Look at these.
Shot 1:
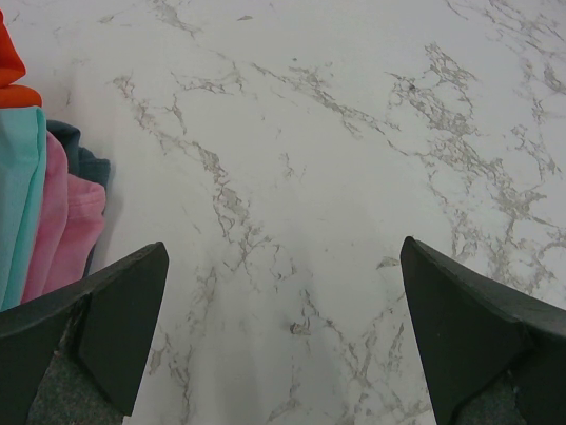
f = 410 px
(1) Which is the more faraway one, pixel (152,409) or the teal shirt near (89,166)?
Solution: teal shirt near (89,166)
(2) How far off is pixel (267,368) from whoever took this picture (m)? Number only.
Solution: 0.204
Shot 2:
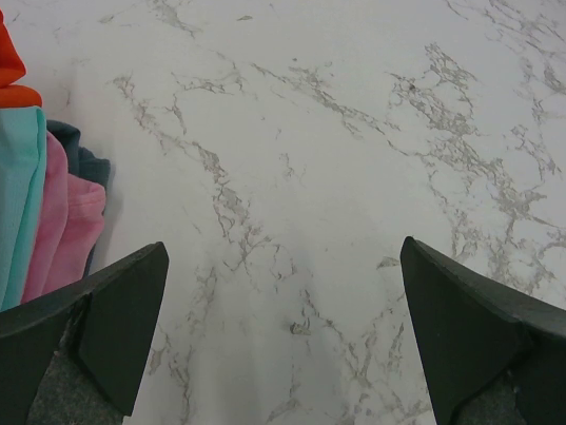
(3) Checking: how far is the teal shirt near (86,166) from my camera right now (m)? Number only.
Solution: 0.239
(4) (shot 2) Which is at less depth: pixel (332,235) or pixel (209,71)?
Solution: pixel (332,235)
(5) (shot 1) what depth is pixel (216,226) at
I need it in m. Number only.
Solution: 0.240
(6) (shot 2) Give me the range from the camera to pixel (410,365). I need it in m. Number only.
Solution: 0.205
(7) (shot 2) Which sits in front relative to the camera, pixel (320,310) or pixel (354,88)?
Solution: pixel (320,310)
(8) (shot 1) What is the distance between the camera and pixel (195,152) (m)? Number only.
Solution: 0.265
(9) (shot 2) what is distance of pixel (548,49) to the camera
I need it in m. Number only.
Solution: 0.322
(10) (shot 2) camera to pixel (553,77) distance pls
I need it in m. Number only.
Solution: 0.306
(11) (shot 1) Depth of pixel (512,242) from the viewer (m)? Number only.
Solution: 0.239
